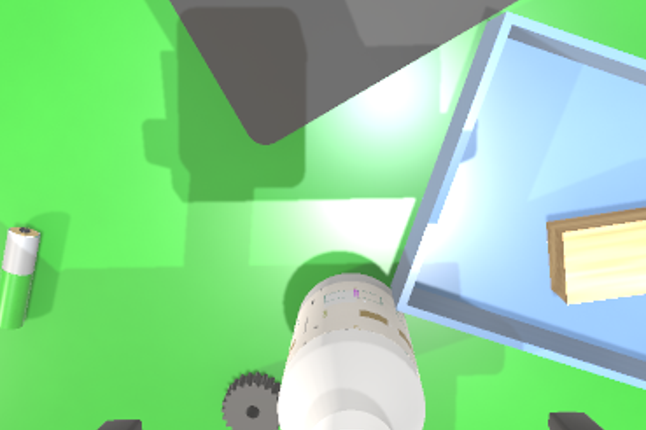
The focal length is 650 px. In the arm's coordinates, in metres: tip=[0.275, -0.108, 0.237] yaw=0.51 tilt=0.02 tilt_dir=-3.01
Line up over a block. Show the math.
Block: at (643, 250)
Spot straight below the gripper: (347, 230)
Error right in the image ≈ 0.131 m
Error up in the image ≈ -0.006 m
Image right, in the arm's axes = (cos(yaw), sin(yaw)) = (cos(0.51), sin(0.51)) = (0.873, 0.488)
Image up, in the arm's axes = (-sin(yaw), cos(yaw)) = (-0.488, 0.873)
Move = error right × image right + error up × image up = 0.131 × (0.873, 0.488) + (-0.006) × (-0.488, 0.873) = (0.117, 0.059) m
Goal = tip + move = (0.275, -0.108) + (0.117, 0.059) = (0.392, -0.049) m
Length of the move = √(0.117² + 0.059²) = 0.131 m
Lined up before the move (within 0.02 m)? 0.131 ≥ 0.02, so no
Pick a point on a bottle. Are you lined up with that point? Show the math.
Bottle: at (351, 394)
Spot straight below the gripper: (347, 230)
Error right in the image ≈ 0.000 m
Error up in the image ≈ -0.032 m
Image right, in the arm's axes = (cos(yaw), sin(yaw)) = (cos(0.51), sin(0.51)) = (0.873, 0.488)
Image up, in the arm's axes = (-sin(yaw), cos(yaw)) = (-0.488, 0.873)
Move = error right × image right + error up × image up = 0.000 × (0.873, 0.488) + (-0.032) × (-0.488, 0.873) = (0.016, -0.028) m
Goal = tip + move = (0.275, -0.108) + (0.016, -0.028) = (0.291, -0.136) m
Length of the move = √(0.016² + (-0.028)²) = 0.032 m
Lined up (within 0.02 m)? 0.032 ≥ 0.02, so no
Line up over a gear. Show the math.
Gear: at (252, 406)
Spot straight below the gripper: (347, 230)
Error right in the image ≈ -0.052 m
Error up in the image ≈ -0.093 m
Image right, in the arm's axes = (cos(yaw), sin(yaw)) = (cos(0.51), sin(0.51)) = (0.873, 0.488)
Image up, in the arm's axes = (-sin(yaw), cos(yaw)) = (-0.488, 0.873)
Move = error right × image right + error up × image up = -0.052 × (0.873, 0.488) + (-0.093) × (-0.488, 0.873) = (0.000, -0.107) m
Goal = tip + move = (0.275, -0.108) + (0.000, -0.107) = (0.275, -0.215) m
Length of the move = √(0.000² + (-0.107)²) = 0.107 m
Lined up before the move (within 0.02 m)? 0.107 ≥ 0.02, so no
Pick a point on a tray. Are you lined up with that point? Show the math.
Tray: at (606, 158)
Spot straight below the gripper: (347, 230)
Error right in the image ≈ 0.121 m
Error up in the image ≈ 0.033 m
Image right, in the arm's axes = (cos(yaw), sin(yaw)) = (cos(0.51), sin(0.51)) = (0.873, 0.488)
Image up, in the arm's axes = (-sin(yaw), cos(yaw)) = (-0.488, 0.873)
Move = error right × image right + error up × image up = 0.121 × (0.873, 0.488) + 0.033 × (-0.488, 0.873) = (0.090, 0.088) m
Goal = tip + move = (0.275, -0.108) + (0.090, 0.088) = (0.365, -0.020) m
Length of the move = √(0.090² + 0.088²) = 0.126 m
Lined up (within 0.02 m)? 0.126 ≥ 0.02, so no
